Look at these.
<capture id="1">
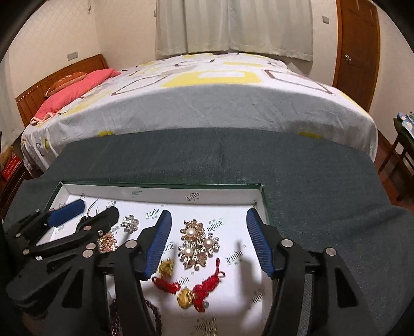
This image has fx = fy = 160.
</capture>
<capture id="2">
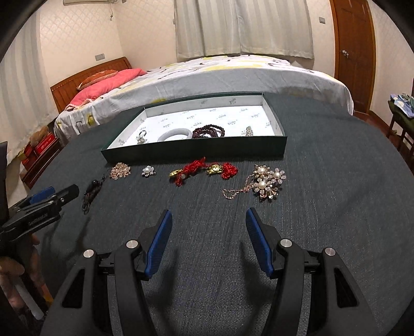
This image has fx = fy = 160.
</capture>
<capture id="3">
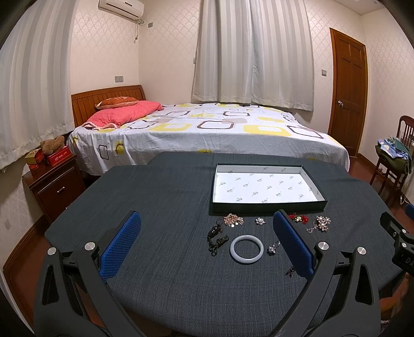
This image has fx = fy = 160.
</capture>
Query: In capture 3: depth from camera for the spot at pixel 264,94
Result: approximately 180 cm
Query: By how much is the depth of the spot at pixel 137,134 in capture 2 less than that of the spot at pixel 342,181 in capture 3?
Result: 12 cm
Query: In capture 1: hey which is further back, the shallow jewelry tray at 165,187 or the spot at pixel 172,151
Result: the spot at pixel 172,151
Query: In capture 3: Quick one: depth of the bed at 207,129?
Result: approximately 85 cm
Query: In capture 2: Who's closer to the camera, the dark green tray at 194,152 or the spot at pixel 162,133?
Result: the dark green tray at 194,152
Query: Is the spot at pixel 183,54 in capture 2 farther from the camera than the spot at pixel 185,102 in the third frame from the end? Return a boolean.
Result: true
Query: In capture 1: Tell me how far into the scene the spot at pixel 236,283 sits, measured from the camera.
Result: approximately 12 cm
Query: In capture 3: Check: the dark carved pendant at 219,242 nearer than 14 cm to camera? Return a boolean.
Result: false
